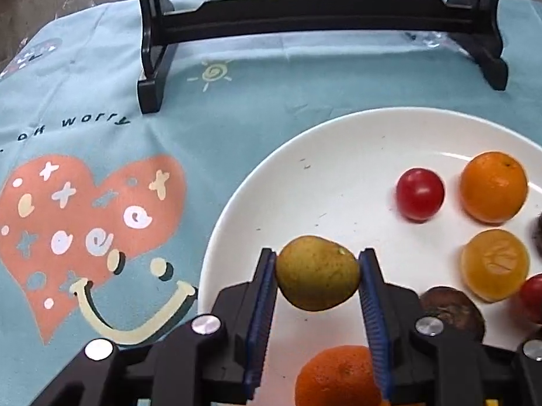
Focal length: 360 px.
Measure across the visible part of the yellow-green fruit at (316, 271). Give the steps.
Actual size: about 2.5 cm
Edges: (305, 235), (329, 309)
Size in pixels = sqrt((329 - 305)^2 + (309 - 235)^2) = 78 px
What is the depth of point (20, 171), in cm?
20.7
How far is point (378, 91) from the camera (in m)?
0.308
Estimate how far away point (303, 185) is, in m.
0.217
